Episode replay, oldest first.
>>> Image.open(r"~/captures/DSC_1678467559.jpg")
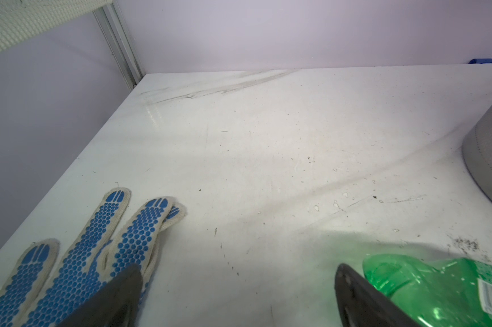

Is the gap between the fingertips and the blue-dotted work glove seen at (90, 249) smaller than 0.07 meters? no
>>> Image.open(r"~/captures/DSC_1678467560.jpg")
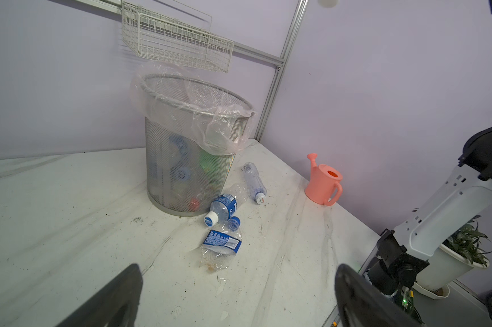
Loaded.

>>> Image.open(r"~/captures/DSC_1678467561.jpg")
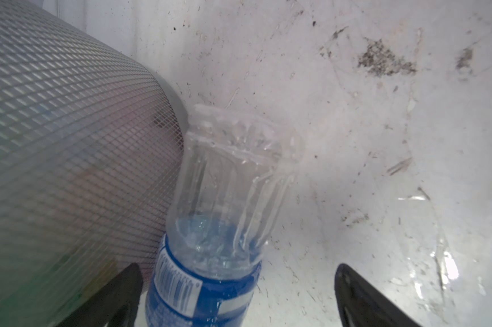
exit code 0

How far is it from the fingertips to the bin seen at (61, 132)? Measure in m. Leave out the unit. 0.097
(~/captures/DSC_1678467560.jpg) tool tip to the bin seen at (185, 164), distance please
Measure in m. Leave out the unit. 0.355
